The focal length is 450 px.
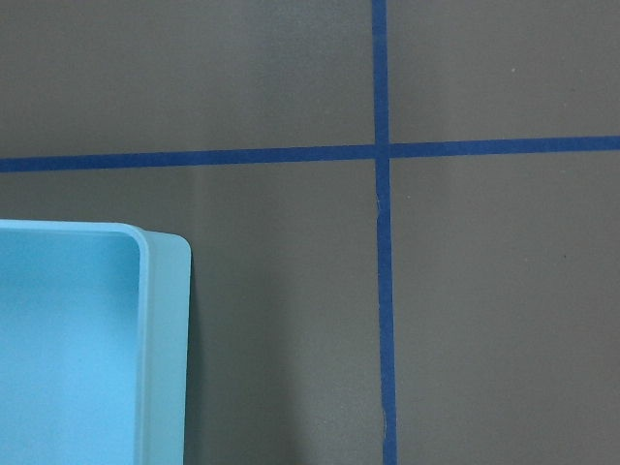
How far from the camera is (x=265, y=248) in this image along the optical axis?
1.070 ft

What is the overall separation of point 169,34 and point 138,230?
0.584 ft

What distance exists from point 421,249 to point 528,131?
0.11 metres

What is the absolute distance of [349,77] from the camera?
1.060 feet

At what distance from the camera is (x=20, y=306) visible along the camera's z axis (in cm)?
33.0

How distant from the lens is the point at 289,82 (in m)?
0.32

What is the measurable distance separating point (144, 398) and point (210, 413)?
0.368 feet

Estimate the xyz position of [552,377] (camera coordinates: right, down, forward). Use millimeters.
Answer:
(175, 106, 322)

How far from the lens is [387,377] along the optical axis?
1.066ft

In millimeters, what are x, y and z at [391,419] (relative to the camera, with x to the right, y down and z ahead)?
(60, 138, 325)

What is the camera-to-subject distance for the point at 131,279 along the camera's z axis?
327 mm

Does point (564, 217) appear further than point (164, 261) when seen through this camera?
Yes

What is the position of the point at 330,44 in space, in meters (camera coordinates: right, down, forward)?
(0.015, -0.135, 0.323)

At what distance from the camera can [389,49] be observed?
32.2 centimetres

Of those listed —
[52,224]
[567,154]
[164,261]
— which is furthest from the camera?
[567,154]

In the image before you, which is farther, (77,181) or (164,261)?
(77,181)

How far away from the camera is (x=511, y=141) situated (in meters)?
0.32

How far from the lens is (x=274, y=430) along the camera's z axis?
328mm

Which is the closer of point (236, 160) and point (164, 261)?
point (164, 261)

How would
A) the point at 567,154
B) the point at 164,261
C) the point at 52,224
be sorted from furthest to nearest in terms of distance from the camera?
the point at 567,154 > the point at 164,261 > the point at 52,224

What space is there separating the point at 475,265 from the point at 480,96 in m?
0.12

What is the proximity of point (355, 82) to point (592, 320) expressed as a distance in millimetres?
242

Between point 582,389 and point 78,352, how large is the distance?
36.8 cm
